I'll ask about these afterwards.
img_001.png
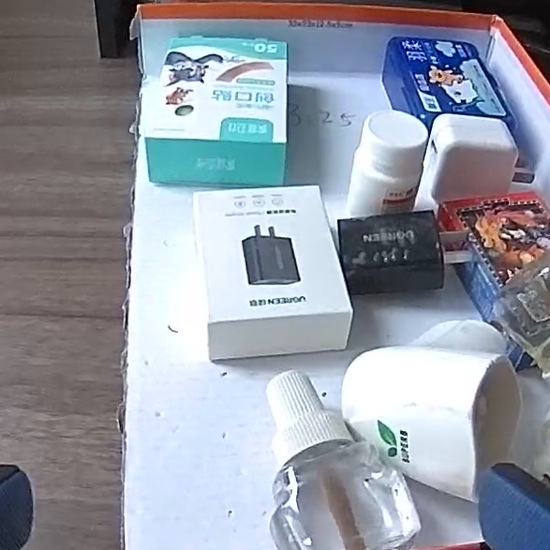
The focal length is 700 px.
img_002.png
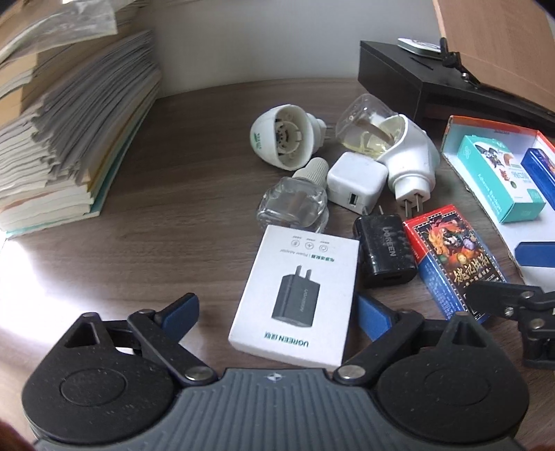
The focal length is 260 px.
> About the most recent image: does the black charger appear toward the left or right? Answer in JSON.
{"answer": "right"}
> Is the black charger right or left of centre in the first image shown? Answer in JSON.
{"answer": "right"}
